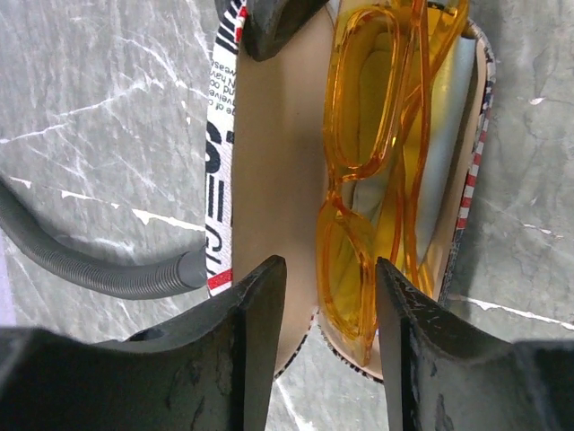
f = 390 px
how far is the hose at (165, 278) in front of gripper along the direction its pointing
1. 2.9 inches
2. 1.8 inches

2

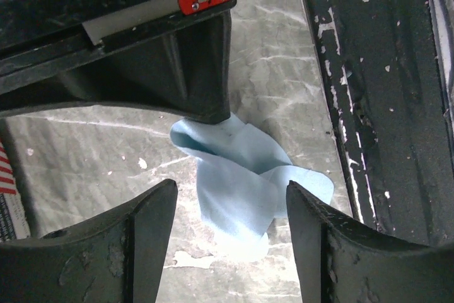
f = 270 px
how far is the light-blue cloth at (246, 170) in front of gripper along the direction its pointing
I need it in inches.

1.0 inches.

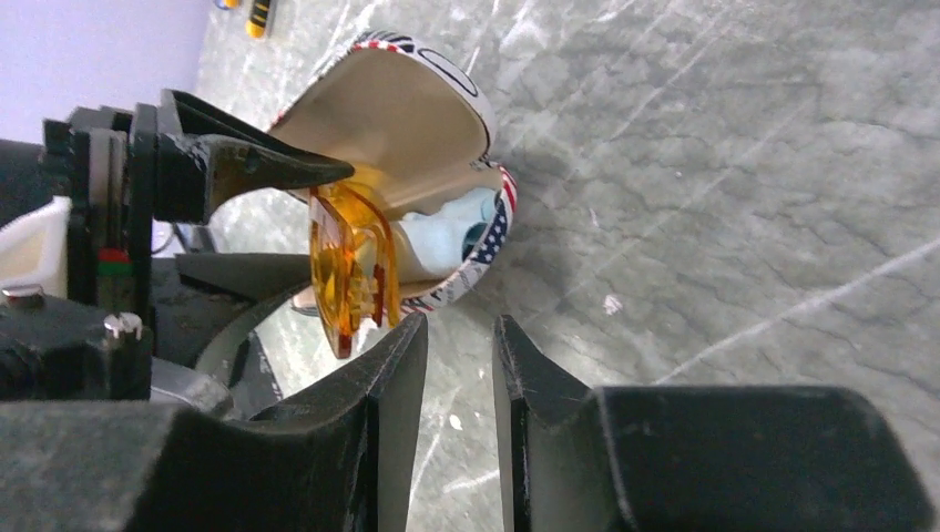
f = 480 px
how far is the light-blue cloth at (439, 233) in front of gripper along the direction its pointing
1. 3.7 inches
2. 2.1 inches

2

